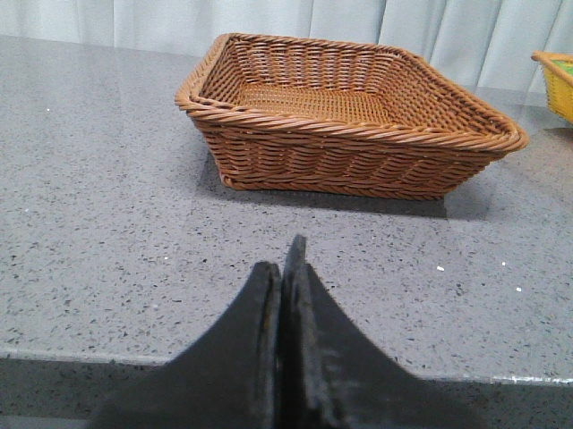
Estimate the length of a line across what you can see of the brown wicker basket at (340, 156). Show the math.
Physical span ≈ 23.2 cm
Edge pixels: (180, 108), (519, 127)
Span in pixels = √((519 - 180)² + (127 - 108)²) = 340 px
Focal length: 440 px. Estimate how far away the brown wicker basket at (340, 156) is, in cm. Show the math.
Depth = focal length · physical span / span in pixels = 440 · 23.2 / 340 = 30.0 cm
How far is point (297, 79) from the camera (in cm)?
57.4
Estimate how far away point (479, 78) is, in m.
0.779
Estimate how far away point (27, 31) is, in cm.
71.3
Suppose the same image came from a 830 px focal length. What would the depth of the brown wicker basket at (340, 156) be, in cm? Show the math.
Depth = focal length · physical span / span in pixels = 830 · 23.2 / 340 = 56.6 cm
